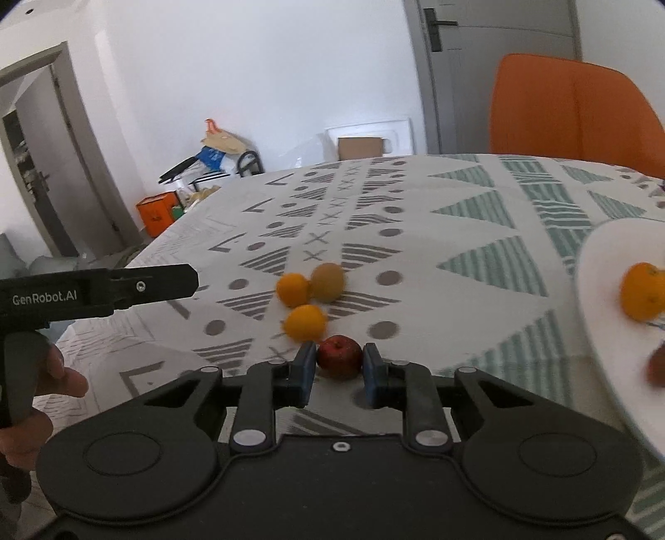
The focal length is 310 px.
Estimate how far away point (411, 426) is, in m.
0.061
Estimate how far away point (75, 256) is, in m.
2.370
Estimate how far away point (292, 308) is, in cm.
22.0
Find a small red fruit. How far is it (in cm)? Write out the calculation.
Pixel: (340, 355)
Edges: (337, 378), (342, 335)
Size in pixels = sqrt((342 - 337)^2 + (378 - 335)^2) = 43 px
True size: about 1.9 cm
Depth = focal length * true size / size in pixels = 310 * 1.9 / 43 = 13.7 cm
